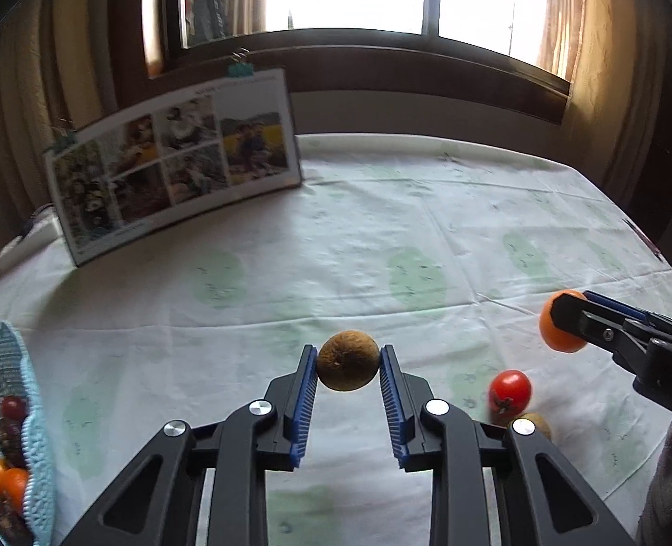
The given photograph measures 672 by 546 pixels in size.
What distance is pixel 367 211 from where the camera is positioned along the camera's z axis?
27.5 cm

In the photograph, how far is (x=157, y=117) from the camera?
218mm

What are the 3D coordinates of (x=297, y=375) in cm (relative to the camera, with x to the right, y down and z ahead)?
(-1.3, 3.5, 9.4)

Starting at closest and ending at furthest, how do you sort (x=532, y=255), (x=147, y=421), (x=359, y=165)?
(x=147, y=421), (x=532, y=255), (x=359, y=165)

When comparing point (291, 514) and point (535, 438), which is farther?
point (291, 514)

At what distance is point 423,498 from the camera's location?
0.103 m

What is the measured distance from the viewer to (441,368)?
0.513 ft

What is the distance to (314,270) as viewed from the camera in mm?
217

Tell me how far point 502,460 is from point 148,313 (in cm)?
23.2

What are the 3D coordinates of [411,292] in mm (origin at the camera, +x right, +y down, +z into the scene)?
(54, 14, 200)

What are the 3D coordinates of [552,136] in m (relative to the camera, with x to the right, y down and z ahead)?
(0.663, -0.435, 0.623)

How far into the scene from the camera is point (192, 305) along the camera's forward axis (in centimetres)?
19.3

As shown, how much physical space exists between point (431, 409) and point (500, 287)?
0.170 metres

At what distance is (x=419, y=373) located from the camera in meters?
0.155

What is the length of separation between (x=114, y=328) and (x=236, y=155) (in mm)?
206

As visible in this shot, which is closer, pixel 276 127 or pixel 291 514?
pixel 291 514

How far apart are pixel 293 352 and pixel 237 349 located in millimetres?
36

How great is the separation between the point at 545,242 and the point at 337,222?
222 millimetres

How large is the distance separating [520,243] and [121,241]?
1.374ft

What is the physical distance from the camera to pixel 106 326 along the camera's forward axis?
0.175 metres

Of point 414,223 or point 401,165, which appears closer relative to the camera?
point 414,223

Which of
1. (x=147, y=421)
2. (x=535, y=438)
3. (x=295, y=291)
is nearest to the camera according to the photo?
(x=535, y=438)

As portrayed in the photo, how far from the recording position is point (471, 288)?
0.662 feet
